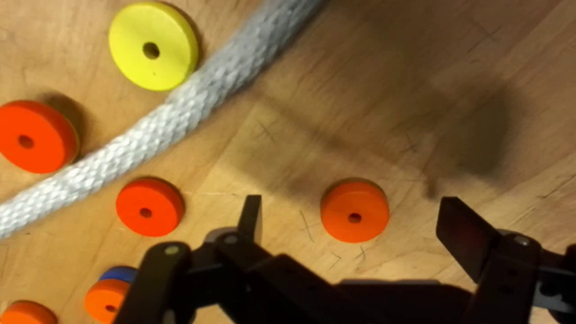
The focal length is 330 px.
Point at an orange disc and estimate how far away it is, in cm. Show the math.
Location: (354, 210)
Edges: (320, 214), (389, 207)
Size in pixels = sqrt((389 - 320)^2 + (214 - 207)^2) = 69 px
True size: about 3.6 cm
Distance from the camera = focal length * true size / size in pixels = 330 * 3.6 / 69 = 17.2 cm
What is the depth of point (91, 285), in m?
0.237
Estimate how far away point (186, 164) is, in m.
0.180
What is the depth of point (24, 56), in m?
0.158
